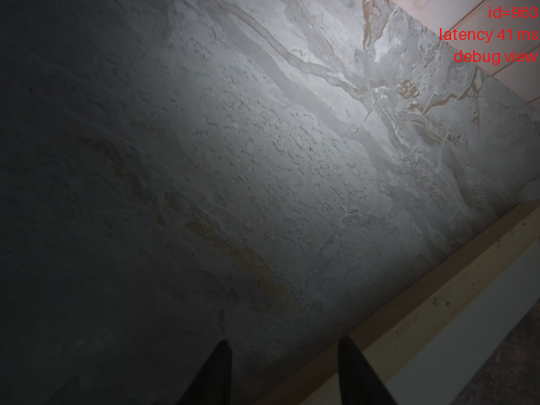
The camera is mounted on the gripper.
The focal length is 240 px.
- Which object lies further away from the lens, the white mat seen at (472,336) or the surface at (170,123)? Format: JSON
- {"estimate": "white mat seen at (472,336)"}
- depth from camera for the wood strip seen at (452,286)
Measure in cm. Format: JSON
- {"estimate_cm": 14.4}
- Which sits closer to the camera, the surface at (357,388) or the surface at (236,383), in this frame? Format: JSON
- {"estimate": "surface at (357,388)"}
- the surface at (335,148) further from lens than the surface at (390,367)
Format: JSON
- {"estimate": true}
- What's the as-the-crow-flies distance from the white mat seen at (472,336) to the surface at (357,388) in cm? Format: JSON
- {"estimate_cm": 15.6}
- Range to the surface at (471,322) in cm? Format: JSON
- {"estimate_cm": 16.3}
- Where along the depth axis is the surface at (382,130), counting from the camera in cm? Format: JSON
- {"estimate_cm": 17.5}
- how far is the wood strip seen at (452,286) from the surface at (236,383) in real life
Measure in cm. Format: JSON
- {"estimate_cm": 13.7}
